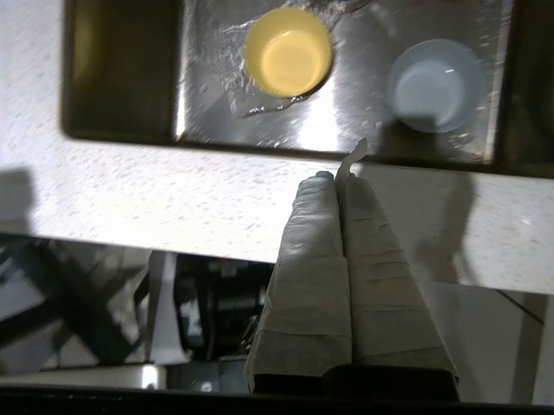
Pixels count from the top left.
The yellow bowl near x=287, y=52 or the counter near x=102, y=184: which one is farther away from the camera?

The yellow bowl

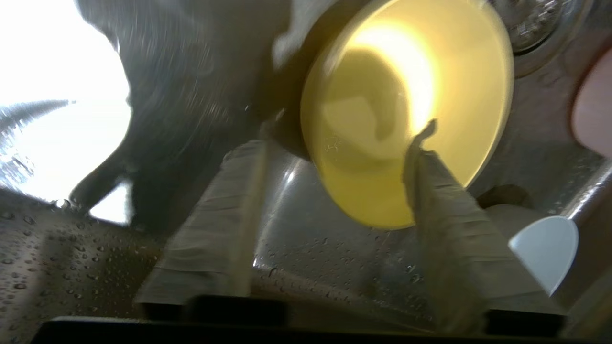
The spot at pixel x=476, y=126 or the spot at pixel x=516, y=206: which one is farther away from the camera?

The spot at pixel x=516, y=206

